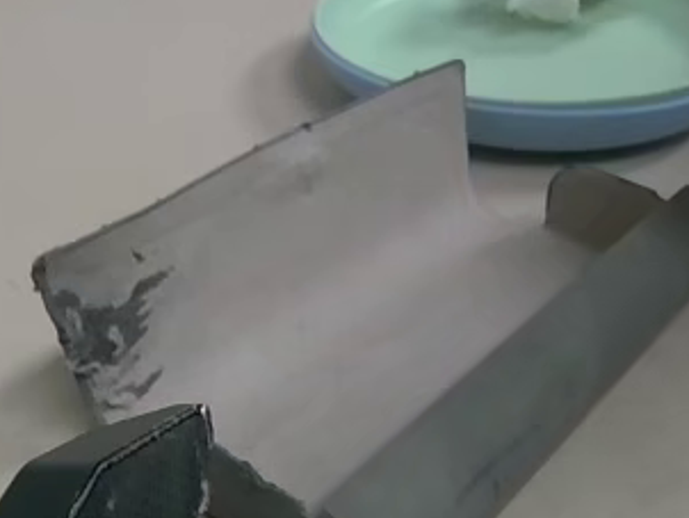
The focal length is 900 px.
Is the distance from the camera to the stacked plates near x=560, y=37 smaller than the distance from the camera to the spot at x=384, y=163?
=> No
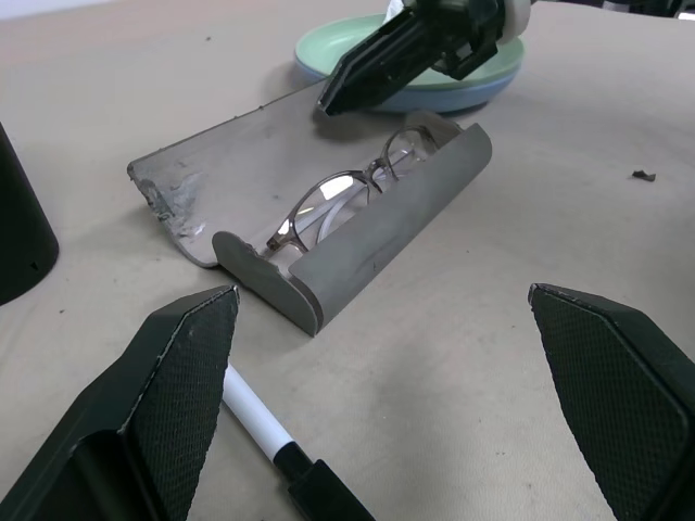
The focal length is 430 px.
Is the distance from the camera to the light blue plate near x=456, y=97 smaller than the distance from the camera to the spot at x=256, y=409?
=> No
